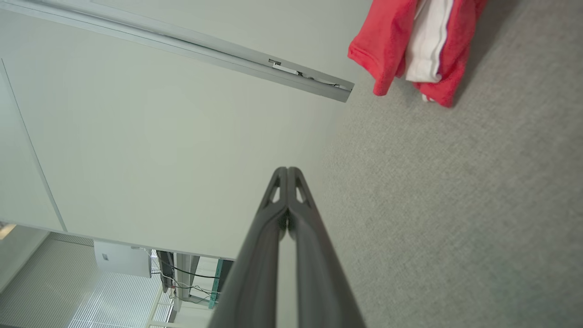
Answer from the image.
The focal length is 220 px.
Of the surface at <43, 97> and the surface at <371, 80>, the shallower in depth is the surface at <371, 80>.
Looking through the camera, the surface at <395, 125> is about 221 mm away.
Comparing the surface at <84, 191> and the surface at <145, 244>, the smaller distance from the camera belongs to the surface at <84, 191>.
The surface at <54, 62> appears at a camera distance of 611 mm.
The surface at <493, 307> is at a depth of 112 mm.
The surface at <145, 244> and the surface at <84, 191> are 384 mm apart.
